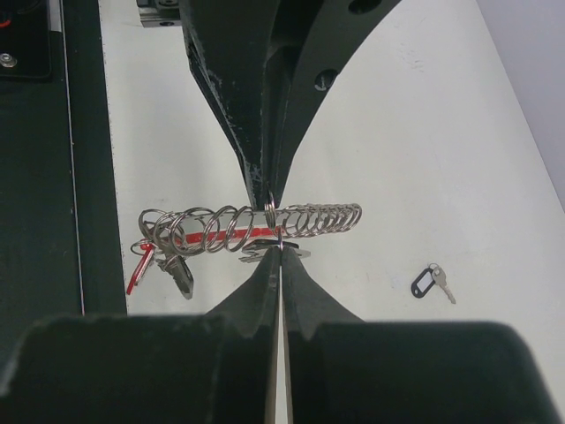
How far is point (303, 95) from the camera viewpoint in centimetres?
11.8

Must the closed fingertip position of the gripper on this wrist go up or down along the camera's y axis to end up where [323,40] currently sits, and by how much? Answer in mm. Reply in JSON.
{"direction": "up", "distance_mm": 68}

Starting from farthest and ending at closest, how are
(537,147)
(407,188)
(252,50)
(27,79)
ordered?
(537,147), (407,188), (27,79), (252,50)

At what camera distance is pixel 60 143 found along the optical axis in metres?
0.337

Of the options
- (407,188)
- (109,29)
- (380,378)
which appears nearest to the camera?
(380,378)

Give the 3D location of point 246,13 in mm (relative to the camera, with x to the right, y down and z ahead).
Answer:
(-9, -49, 82)

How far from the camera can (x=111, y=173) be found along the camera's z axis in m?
0.349

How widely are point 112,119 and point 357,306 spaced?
1.124ft

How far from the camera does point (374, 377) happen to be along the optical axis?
3.0cm

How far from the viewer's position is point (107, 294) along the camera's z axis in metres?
0.317

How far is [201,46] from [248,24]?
0.014m

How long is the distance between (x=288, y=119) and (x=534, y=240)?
0.586m

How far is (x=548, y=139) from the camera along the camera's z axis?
1.990 ft

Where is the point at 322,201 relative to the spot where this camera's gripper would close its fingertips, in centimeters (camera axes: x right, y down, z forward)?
(5.0, -3.6, 27.7)

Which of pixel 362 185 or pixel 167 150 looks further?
pixel 362 185

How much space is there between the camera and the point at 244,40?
9.0cm

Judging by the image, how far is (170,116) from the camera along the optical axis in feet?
1.274

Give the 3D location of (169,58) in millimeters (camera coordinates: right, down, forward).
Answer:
(-136, -189, 409)

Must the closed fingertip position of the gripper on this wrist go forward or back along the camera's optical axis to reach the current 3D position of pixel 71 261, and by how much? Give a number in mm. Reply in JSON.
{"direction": "forward", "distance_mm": 163}

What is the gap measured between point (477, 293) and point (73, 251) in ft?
1.618

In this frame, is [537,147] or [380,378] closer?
[380,378]

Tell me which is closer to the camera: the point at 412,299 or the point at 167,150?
the point at 167,150

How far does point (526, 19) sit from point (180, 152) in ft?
2.203

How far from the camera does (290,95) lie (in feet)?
0.380

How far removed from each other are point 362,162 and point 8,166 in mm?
392

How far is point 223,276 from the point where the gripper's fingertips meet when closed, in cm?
22.1

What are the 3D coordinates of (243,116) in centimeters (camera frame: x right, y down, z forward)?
(-1.4, -3.5, 11.9)
